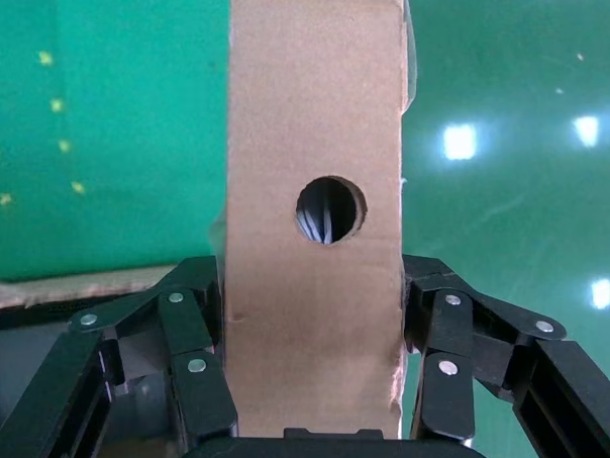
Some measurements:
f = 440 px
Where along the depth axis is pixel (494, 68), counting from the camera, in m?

About 0.744 m

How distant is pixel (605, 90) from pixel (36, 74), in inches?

About 36.6 in

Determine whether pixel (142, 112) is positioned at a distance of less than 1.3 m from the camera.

Yes

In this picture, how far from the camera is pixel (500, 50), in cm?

About 74.9 cm

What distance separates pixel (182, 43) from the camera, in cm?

About 56.7 cm

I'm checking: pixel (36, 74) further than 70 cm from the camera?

No

